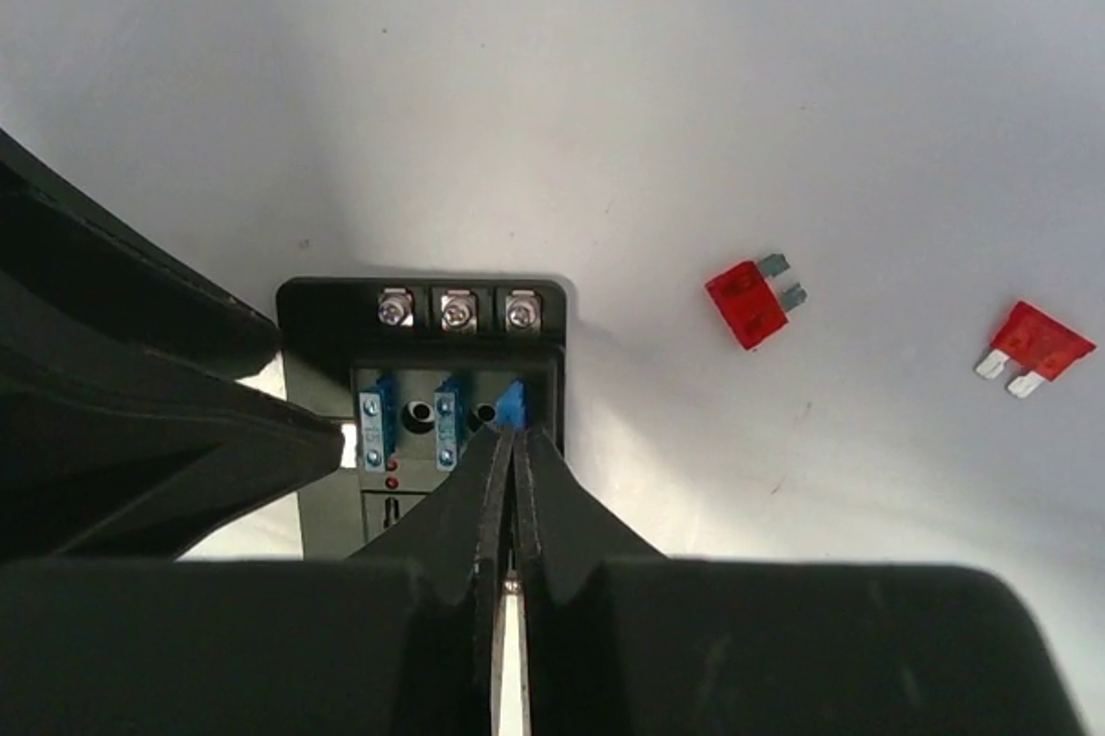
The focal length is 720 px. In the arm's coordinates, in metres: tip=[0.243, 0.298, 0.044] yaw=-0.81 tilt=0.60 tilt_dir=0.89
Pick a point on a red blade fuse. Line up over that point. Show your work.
Red blade fuse: at (1034, 340)
Going straight down, the gripper lands at: (507, 412)
Offset right in the picture ≈ 0.120 m
Offset up in the picture ≈ 0.016 m
Picture right, in the arm's axes = (cos(yaw), sin(yaw)) = (cos(-0.81), sin(-0.81)) = (0.689, -0.724)
Picture up, in the arm's axes = (-sin(yaw), cos(yaw)) = (0.724, 0.689)
Move = offset right * picture right + offset up * picture up = 0.120 * (0.689, -0.724) + 0.016 * (0.724, 0.689) = (0.094, -0.076) m
New position = tip + move = (0.243, 0.298) + (0.094, -0.076) = (0.337, 0.222) m
Length of the move = sqrt(0.094^2 + (-0.076)^2) = 0.121 m
Lined up before the move (within 0.02 m)? 0.121 >= 0.02, so no
